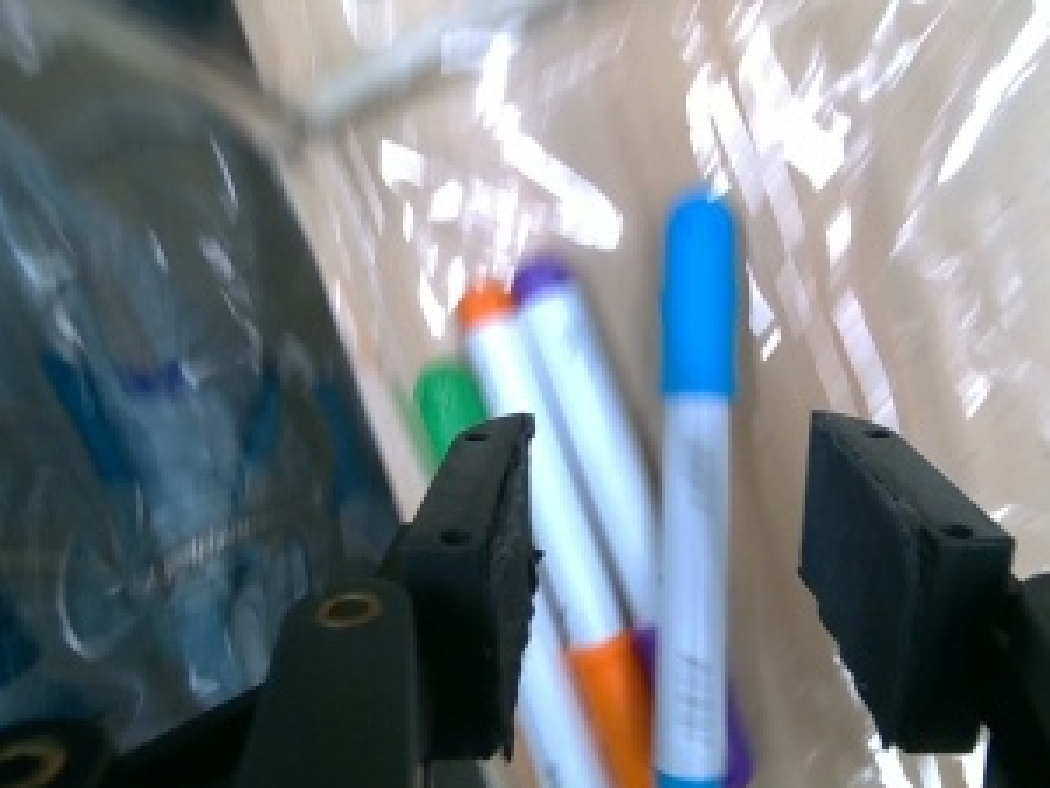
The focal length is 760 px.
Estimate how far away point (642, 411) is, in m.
0.186
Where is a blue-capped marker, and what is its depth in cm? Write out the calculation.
Location: (701, 285)
Edge pixels: (662, 503), (725, 504)
Size in the image = sqrt((725 - 662)^2 + (504 - 503)^2) = 63 px
Physical size: about 1.4 cm
Depth = focal length * physical size / size in the image = 760 * 1.4 / 63 = 16.9 cm
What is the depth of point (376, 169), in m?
0.190
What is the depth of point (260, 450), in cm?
21.4
